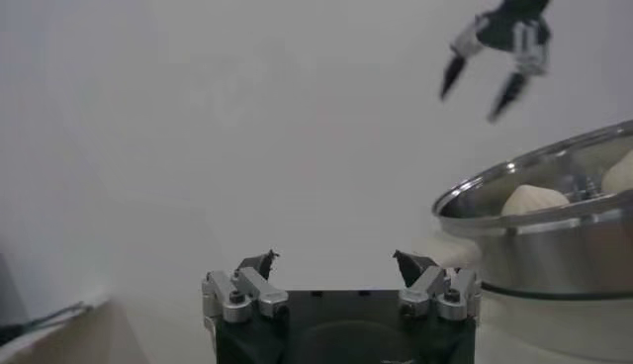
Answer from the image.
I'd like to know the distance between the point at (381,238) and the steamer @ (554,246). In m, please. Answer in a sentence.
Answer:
The distance of the point at (381,238) from the steamer @ (554,246) is about 0.463 metres.
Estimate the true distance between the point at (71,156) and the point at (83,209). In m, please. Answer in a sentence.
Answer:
The point at (71,156) and the point at (83,209) are 0.117 metres apart.
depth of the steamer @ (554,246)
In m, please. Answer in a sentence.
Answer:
The camera's distance to the steamer @ (554,246) comes out to 0.242 metres.
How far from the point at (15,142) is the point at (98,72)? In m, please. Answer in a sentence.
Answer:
The actual distance between the point at (98,72) and the point at (15,142) is close to 0.240 metres.
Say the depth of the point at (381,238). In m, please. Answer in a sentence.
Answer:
Relative to the camera, the point at (381,238) sits at a depth of 0.698 metres.
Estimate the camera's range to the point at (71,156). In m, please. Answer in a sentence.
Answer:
Looking through the camera, the point at (71,156) is about 0.708 metres away.
